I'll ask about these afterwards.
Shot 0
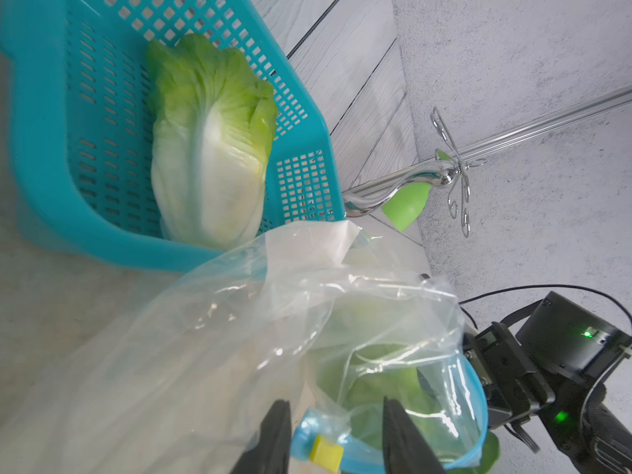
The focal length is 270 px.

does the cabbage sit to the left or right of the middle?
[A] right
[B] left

[B]

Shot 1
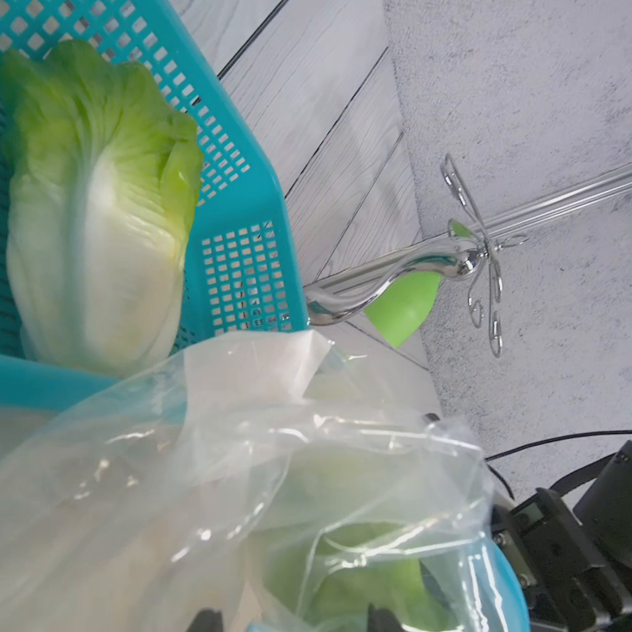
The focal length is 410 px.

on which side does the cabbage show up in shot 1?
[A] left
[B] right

[A]

